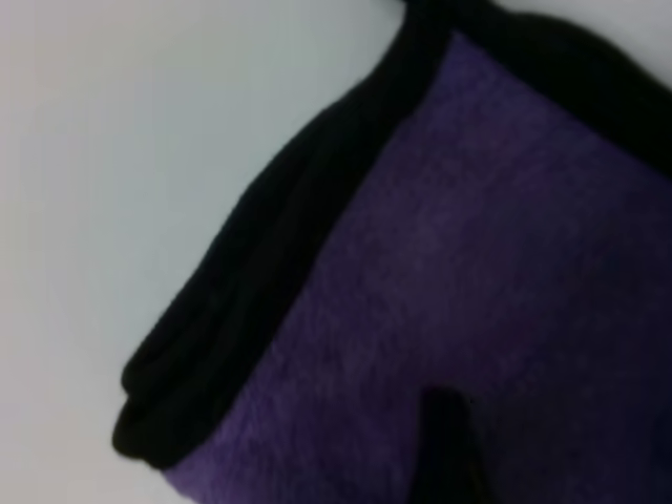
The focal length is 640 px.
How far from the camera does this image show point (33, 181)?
0.433ft

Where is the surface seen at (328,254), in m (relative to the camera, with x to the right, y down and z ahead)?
(0.000, -0.001, 0.130)

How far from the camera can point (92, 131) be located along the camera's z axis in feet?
0.43

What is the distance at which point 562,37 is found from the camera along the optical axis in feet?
0.42

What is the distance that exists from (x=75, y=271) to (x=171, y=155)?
0.103 feet

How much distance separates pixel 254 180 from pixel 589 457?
87mm

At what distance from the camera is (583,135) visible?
0.424 ft

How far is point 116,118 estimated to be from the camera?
13.0cm

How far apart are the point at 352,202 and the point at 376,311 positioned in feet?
0.07

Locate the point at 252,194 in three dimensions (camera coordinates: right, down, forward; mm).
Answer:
(-16, -13, 132)

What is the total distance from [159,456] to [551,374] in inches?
3.18

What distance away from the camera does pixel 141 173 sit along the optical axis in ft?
0.43

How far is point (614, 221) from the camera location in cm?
12.8

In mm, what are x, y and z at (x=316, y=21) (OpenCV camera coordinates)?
(-3, -47, 128)

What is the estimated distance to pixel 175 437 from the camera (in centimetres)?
13.0

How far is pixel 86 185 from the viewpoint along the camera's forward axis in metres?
0.13

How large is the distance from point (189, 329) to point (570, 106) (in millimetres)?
90

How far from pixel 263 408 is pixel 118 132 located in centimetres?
6.3
